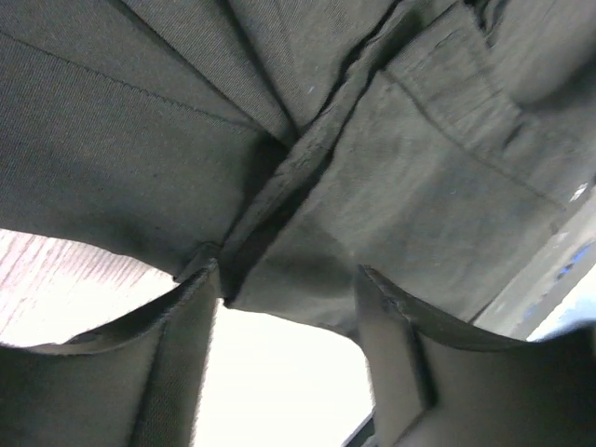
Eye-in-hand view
Query: distance from camera to pixel (570, 343)?
Result: 41 mm
Query: Measure pixel (82, 272) to pixel (570, 343), straight line.
Result: 149 mm
Query: Which object lies further away from the lens, pixel (184, 88) or pixel (82, 272)?
Result: Pixel (82, 272)
Query: How big is the depth gap between pixel (211, 391) and pixel (270, 120)?
Result: 77 mm
Query: Taking depth into account, what's the distance between pixel (211, 391) and pixel (184, 88)?
Result: 160 mm
Query: Depth reading at pixel (363, 389)?
Result: 273 mm
